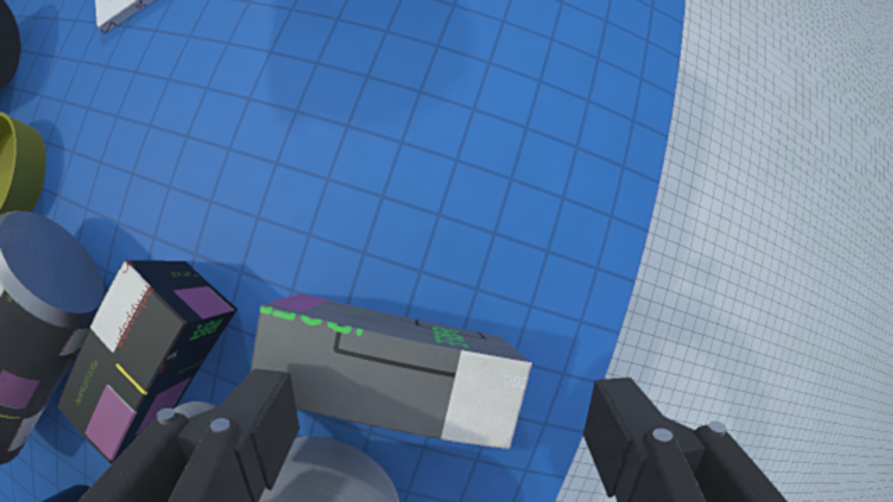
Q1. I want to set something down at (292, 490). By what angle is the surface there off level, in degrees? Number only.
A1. 89

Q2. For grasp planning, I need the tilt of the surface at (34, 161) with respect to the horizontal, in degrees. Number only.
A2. 86

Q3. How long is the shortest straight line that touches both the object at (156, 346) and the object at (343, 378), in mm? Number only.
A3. 26

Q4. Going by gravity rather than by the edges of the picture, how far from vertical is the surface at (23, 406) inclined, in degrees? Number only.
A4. 16

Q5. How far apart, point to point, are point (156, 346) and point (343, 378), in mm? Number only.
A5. 66

